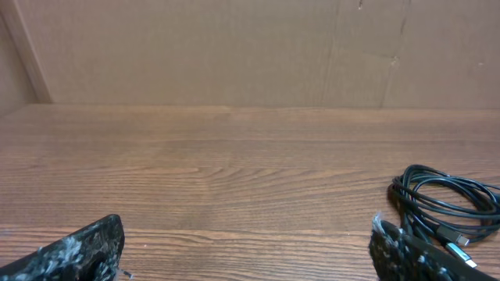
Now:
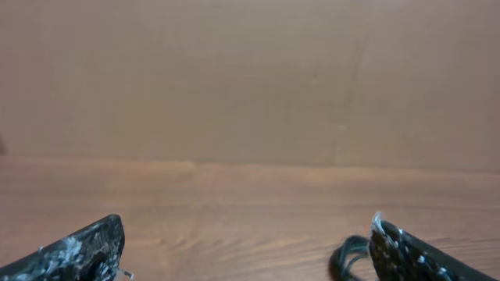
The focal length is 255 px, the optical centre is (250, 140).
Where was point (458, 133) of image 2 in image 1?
out of view
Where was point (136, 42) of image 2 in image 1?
out of view
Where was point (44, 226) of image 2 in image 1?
[86, 157]
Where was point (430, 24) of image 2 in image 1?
out of view
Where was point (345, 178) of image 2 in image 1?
[398, 118]
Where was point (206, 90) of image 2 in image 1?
[240, 23]
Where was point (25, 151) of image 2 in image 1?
[67, 100]
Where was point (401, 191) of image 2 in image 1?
[468, 130]
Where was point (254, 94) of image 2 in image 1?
[292, 24]
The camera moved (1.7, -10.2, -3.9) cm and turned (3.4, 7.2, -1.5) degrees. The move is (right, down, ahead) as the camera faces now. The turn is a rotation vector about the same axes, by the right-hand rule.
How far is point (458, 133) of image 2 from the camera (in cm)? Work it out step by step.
Match in image 1: out of view, so can't triangulate
Depth by eye ≈ 69.2 cm
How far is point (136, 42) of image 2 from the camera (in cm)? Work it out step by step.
Match in image 1: out of view, so can't triangulate
Depth by eye ≈ 52.1 cm
